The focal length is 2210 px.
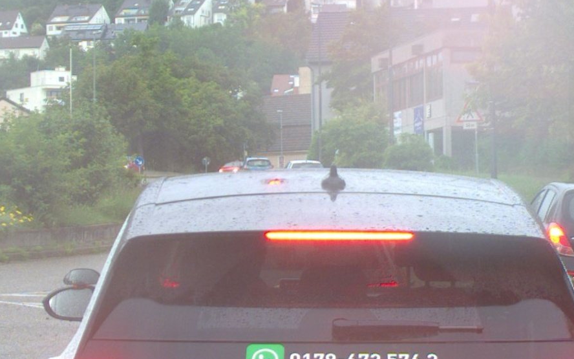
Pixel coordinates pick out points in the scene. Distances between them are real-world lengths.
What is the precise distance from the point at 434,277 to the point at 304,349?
39 centimetres

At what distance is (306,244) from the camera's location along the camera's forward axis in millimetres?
5841

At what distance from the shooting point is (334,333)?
18.9 feet

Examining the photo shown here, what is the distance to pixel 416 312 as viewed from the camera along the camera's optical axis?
227 inches

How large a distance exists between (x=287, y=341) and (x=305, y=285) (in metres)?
0.15

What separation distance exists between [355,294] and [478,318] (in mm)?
329

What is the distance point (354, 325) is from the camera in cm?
576

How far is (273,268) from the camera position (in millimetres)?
5845

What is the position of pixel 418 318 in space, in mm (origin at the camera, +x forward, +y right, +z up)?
(5756, 342, -360)

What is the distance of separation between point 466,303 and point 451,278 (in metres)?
0.08

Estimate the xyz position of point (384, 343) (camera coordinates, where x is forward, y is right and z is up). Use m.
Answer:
(5.79, 0.26, -0.42)

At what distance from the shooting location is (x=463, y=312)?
5819 mm

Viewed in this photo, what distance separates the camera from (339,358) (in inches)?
228

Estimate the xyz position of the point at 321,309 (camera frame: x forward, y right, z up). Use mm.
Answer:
(5811, 90, -339)

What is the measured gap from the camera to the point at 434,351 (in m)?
5.77

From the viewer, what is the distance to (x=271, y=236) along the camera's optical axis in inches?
229

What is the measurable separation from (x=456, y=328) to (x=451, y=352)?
12 cm

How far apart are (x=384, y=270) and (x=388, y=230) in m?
0.10
